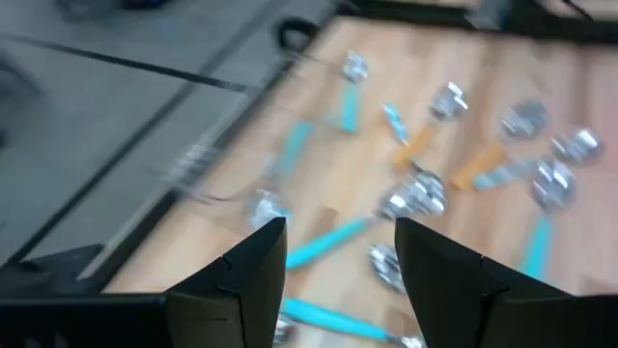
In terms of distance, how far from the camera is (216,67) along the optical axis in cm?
221.3

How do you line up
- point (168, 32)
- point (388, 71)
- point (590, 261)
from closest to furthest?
point (590, 261)
point (388, 71)
point (168, 32)

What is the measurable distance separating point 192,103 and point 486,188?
1945mm

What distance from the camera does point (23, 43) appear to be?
2902mm

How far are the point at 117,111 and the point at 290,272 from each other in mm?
2206

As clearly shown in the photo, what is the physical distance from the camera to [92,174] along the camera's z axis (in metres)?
1.761

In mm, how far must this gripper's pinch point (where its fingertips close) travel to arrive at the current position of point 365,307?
263

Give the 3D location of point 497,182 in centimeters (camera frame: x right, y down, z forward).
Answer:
(24.2, 0.7, 40.5)

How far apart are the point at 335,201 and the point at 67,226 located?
172.2 centimetres

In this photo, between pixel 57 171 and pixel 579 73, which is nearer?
pixel 579 73

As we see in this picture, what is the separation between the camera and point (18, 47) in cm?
284.1

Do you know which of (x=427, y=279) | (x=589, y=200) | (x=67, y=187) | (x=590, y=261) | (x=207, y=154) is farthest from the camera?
(x=67, y=187)

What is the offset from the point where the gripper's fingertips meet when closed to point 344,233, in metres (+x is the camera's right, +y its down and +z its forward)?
(0.029, 0.050, 0.275)

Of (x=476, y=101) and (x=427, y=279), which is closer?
(x=427, y=279)

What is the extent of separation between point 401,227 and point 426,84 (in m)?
0.503

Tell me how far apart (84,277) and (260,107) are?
35.9cm

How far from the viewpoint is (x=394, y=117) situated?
49.1cm

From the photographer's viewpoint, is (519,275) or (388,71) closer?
(519,275)

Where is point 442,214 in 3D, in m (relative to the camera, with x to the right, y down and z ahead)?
(0.163, 0.046, 0.390)

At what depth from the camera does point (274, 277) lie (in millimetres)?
86

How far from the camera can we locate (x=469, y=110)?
1.606 feet

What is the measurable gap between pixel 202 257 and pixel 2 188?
216.9 cm

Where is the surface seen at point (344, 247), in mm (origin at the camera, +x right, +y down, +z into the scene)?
(39, 86, 381)

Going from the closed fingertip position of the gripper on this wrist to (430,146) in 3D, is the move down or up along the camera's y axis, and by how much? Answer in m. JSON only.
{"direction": "up", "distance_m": 0.064}

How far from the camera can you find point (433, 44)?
0.606 meters

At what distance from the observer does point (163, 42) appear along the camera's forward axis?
2.551 meters

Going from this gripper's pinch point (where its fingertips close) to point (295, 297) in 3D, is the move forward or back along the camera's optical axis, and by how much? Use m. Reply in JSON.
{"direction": "forward", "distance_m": 0.244}
